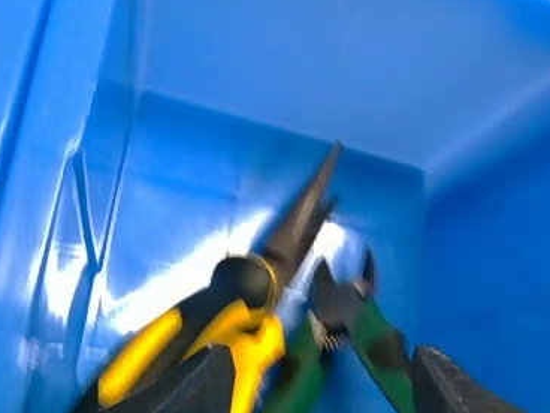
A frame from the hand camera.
sideways move to the blue bin at <532, 132>: 7.1 centimeters to the right
remaining fingertip advance to the blue bin at <532, 132>: 8.4 centimeters
